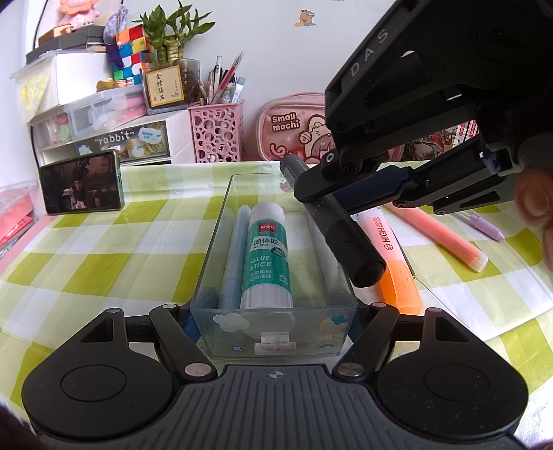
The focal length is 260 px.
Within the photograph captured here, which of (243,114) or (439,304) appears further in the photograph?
(243,114)

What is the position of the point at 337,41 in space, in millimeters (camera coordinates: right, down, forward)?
(100, -309, 322)

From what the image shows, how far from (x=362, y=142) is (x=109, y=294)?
189mm

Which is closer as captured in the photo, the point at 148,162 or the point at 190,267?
the point at 190,267

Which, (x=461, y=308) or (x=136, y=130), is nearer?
(x=461, y=308)

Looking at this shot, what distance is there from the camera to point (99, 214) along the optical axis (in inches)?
10.52

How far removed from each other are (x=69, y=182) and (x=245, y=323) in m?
0.321

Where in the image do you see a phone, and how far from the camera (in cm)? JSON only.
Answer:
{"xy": [81, 182], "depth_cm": 25.8}

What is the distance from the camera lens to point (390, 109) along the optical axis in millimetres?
66

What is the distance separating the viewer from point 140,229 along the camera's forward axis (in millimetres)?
235

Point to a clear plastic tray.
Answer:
(221, 242)

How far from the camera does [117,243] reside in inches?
8.45

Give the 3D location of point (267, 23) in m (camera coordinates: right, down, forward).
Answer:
(-0.013, -0.329, 0.306)

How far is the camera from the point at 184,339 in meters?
0.074

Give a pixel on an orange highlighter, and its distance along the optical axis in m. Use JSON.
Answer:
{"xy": [394, 263], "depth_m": 0.162}

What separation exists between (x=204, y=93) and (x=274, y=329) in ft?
1.202

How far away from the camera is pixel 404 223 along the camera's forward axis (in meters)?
0.238

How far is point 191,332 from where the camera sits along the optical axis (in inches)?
3.99

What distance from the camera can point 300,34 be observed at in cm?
31.9

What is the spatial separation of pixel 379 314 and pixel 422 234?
0.166 meters

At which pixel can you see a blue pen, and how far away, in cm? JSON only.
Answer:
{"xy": [235, 256], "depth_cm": 16.7}
